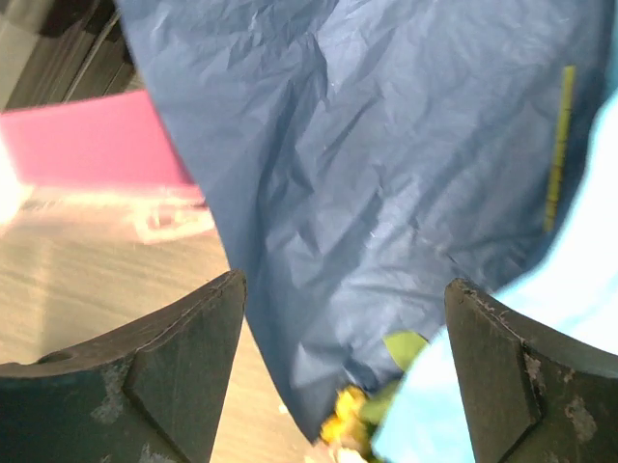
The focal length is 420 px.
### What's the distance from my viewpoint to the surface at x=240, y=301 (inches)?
5.8 inches.

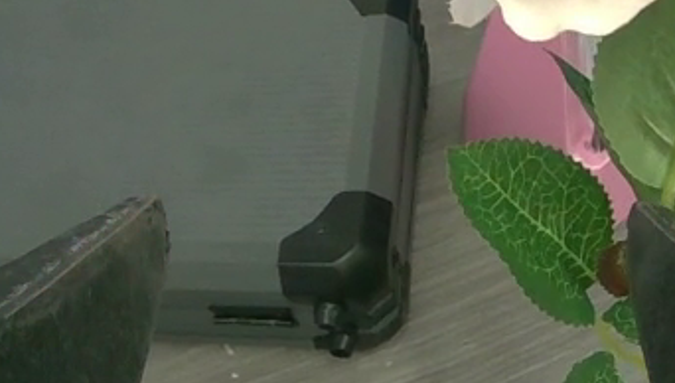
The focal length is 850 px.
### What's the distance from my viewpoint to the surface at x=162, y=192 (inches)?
17.7 inches.

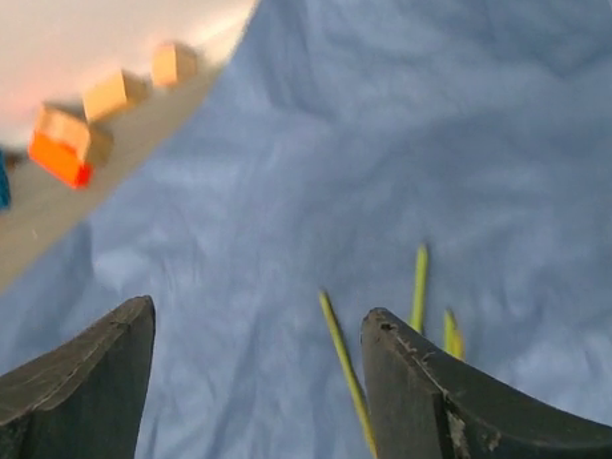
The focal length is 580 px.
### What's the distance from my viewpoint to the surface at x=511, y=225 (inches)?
12.4 inches.

